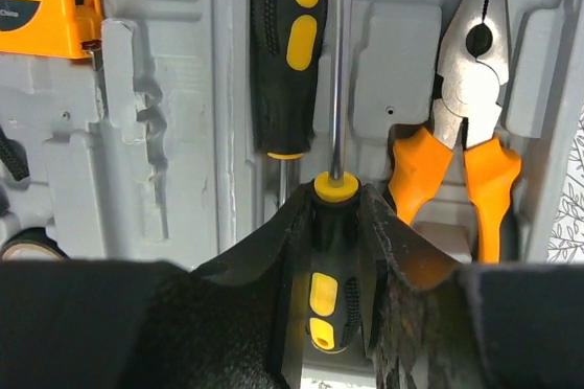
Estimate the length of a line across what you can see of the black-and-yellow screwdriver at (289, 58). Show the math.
Real span: about 2.4 cm
Opposite edges: (251, 58), (318, 58)
Span in pixels = 318 - 251 = 67 px
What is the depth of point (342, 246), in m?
0.13
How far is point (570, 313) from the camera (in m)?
0.03
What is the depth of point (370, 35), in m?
0.14
